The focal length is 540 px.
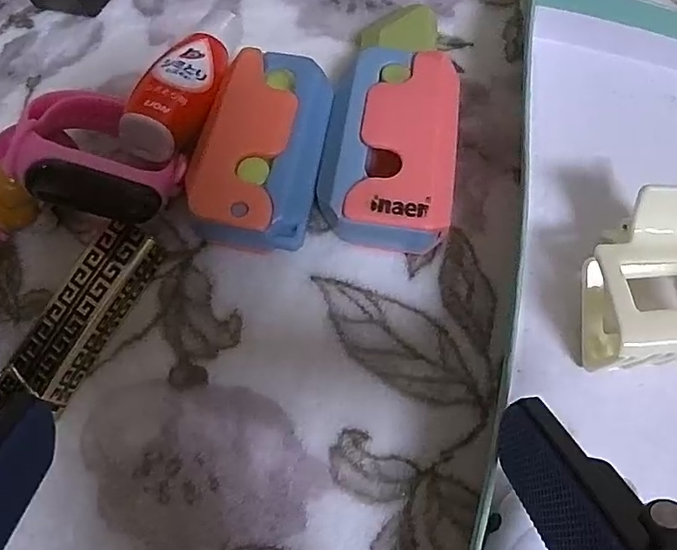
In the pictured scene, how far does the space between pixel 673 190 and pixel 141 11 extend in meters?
0.233

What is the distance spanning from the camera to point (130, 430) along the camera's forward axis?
0.157 meters

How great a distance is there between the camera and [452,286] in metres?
0.167

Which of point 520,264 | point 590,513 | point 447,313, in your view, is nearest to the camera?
point 590,513

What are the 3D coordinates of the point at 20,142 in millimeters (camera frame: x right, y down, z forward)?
(-92, -38, 133)

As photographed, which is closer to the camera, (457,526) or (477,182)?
(457,526)

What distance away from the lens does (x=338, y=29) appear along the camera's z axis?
205 mm

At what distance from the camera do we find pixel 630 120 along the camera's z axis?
0.179 m

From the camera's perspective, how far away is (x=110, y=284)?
0.159 m

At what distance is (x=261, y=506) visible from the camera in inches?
5.81

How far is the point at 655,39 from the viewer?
0.177 m

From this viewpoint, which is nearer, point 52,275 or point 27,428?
point 27,428

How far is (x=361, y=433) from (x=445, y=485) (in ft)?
0.098

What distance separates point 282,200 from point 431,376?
2.73 inches

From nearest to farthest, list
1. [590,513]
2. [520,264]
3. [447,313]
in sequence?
[590,513], [520,264], [447,313]

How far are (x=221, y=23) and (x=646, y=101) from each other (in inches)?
6.87

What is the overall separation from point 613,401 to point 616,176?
79 millimetres

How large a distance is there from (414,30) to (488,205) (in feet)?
0.239

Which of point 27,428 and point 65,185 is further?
point 65,185

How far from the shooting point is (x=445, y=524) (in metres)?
0.143

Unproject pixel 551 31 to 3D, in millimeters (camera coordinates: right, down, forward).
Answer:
(89, -96, 189)

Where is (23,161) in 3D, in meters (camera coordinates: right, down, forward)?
(-0.090, -0.032, 0.133)

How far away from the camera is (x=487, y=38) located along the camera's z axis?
0.652 ft
